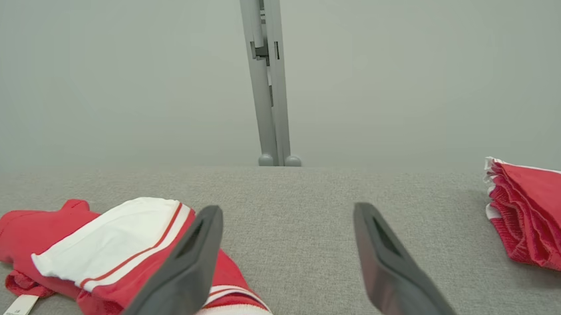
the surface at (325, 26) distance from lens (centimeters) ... 66.5
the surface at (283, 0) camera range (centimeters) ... 66.0
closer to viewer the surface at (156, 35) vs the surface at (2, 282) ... surface at (2, 282)
